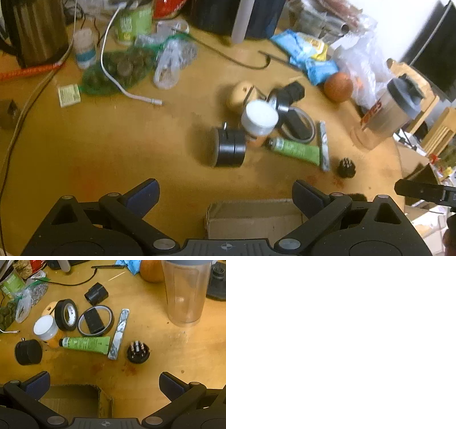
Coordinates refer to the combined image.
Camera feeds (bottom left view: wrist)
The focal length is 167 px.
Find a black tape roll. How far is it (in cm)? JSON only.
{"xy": [66, 314], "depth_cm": 36.1}
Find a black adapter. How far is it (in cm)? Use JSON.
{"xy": [96, 294], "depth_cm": 38.1}
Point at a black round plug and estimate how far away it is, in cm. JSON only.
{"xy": [138, 352], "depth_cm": 29.1}
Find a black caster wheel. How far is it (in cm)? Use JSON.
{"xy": [27, 352], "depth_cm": 32.3}
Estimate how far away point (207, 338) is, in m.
0.282
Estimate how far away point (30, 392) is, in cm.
9.6
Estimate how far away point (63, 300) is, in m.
0.348
